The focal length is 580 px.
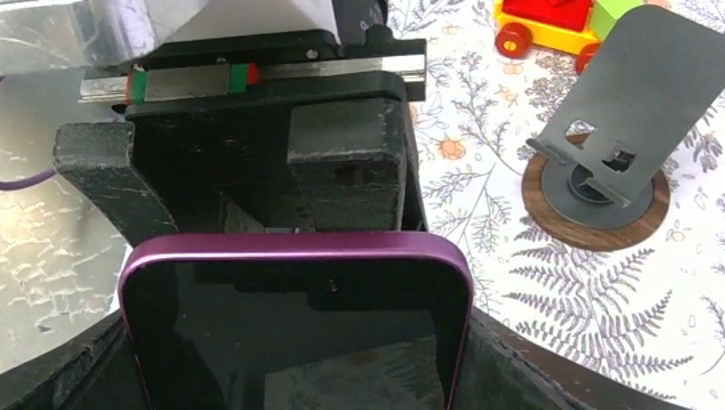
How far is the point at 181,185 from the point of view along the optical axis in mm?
138

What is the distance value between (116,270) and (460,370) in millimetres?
355

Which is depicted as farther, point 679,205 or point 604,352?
point 679,205

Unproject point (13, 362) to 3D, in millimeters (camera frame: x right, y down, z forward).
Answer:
(-250, 113, 384)

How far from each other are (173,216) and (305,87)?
0.153 feet

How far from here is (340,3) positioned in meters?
0.15

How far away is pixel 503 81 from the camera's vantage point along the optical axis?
481 millimetres

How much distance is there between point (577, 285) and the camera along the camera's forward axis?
0.38 meters

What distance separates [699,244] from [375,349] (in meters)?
0.34

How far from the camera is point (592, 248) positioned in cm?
39.4

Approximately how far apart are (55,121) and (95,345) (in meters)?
0.48

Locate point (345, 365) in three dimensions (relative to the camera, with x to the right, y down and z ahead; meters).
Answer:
(-0.004, 0.034, 0.121)

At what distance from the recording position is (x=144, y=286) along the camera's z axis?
0.11m

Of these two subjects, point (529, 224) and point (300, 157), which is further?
point (529, 224)

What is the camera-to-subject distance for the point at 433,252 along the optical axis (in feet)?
0.37

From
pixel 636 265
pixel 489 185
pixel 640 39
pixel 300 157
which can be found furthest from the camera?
pixel 489 185

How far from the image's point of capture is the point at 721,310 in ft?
1.20

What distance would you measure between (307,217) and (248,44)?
0.208 ft

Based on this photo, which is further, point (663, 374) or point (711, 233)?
point (711, 233)

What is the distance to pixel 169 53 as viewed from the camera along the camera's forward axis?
0.12 m

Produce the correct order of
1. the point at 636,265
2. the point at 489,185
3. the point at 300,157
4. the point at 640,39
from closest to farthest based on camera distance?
the point at 300,157 < the point at 640,39 < the point at 636,265 < the point at 489,185

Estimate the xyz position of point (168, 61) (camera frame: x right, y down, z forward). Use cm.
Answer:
(-4.3, -3.1, 12.5)

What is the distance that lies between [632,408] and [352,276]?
0.05 meters
